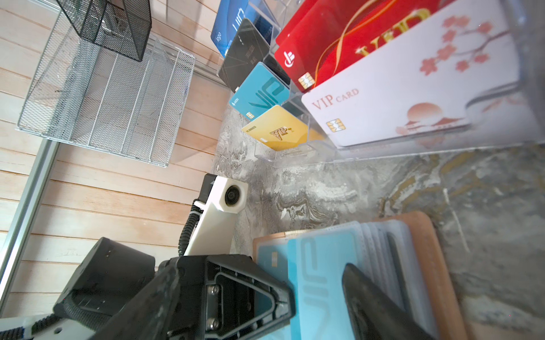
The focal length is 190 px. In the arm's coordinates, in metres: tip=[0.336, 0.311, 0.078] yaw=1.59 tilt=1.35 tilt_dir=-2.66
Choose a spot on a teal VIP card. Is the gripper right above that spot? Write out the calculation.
Teal VIP card: pixel (262, 92)
Spot straight below the gripper: (321, 278)
Gap right in the image ≈ 0.001 m
Gap up in the image ≈ 0.137 m
Image right, in the arm's axes = (cos(yaw), sin(yaw)) = (cos(1.59), sin(1.59)) = (-0.019, 1.000)
Image up, in the arm's axes = (-sin(yaw), cos(yaw)) = (-1.000, -0.019)
Move = gap right * image right + gap up * image up = 0.001 * (-0.019, 1.000) + 0.137 * (-1.000, -0.019) = (-0.137, -0.002) m
Goal = tip + move = (0.336, 0.311) + (-0.137, -0.002) = (0.199, 0.309) m
Length of the move = sqrt((-0.137)^2 + (-0.002)^2) = 0.137 m
Lined up (within 0.02 m)? 0.137 >= 0.02, so no
